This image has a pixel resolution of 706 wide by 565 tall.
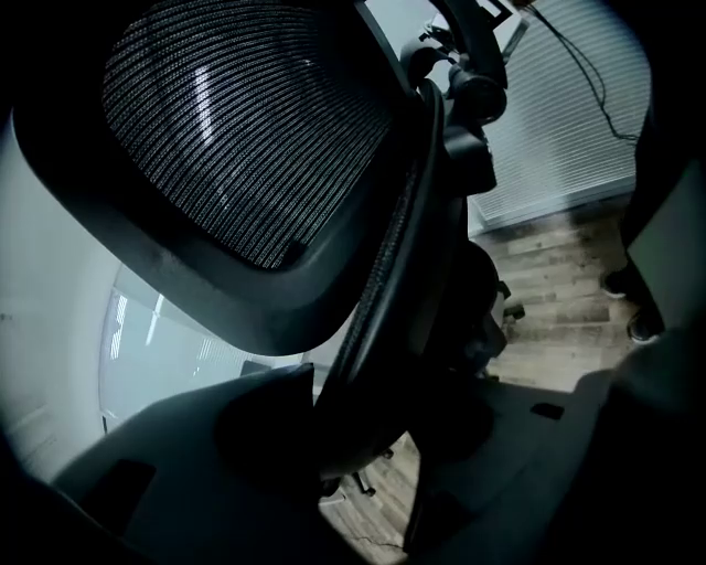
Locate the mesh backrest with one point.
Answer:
(243, 145)

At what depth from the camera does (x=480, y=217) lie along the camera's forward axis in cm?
88.1

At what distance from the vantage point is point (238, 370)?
1.15 meters
